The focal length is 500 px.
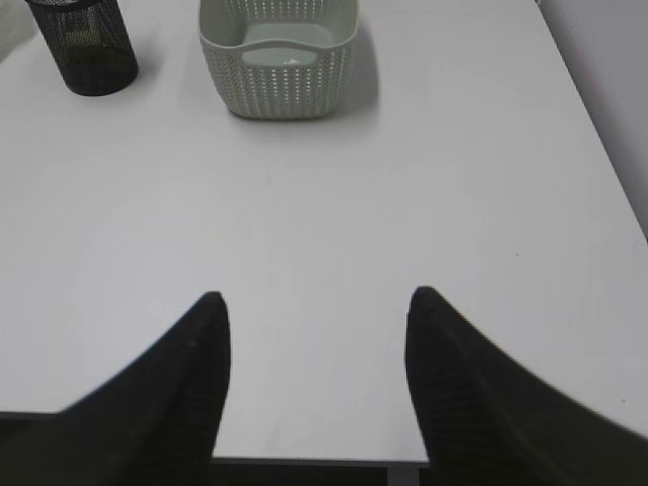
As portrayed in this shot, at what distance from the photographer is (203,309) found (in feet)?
0.346

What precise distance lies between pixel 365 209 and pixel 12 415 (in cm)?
28.8

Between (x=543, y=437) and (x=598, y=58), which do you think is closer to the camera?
(x=543, y=437)

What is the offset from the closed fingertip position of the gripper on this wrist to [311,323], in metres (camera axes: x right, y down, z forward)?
(-0.010, 0.045, 0.235)

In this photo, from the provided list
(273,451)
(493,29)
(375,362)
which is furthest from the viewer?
(493,29)

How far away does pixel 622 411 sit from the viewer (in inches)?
12.58

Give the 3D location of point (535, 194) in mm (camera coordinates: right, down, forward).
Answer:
(181, -26, 432)

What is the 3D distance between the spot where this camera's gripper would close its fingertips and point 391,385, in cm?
22.7

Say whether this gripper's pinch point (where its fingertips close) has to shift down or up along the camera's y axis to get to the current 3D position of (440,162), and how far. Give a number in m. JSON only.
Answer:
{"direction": "up", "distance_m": 0.082}

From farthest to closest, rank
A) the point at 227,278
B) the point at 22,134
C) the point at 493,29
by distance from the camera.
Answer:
1. the point at 493,29
2. the point at 22,134
3. the point at 227,278

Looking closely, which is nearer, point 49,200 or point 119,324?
point 119,324

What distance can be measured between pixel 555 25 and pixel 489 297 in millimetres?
408

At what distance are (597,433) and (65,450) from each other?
68 mm

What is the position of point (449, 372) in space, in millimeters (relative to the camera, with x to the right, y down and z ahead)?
(22, 27, 91)

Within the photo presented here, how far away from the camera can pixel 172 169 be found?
1.473 ft

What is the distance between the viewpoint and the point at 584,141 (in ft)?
1.552

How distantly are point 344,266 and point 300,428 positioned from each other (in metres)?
0.124

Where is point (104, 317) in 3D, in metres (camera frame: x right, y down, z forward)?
(-0.159, 0.066, 0.358)

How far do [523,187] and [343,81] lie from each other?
0.620 ft

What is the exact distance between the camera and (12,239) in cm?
40.0

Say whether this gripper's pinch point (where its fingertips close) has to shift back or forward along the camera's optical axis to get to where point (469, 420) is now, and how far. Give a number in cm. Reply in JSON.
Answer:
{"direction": "back", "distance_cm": 4.1}

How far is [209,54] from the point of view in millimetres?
436

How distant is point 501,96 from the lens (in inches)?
20.20

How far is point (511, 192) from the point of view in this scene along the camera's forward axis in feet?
1.423

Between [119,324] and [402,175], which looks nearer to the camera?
[119,324]

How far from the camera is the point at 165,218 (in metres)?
0.414

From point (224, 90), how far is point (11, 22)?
1.025ft
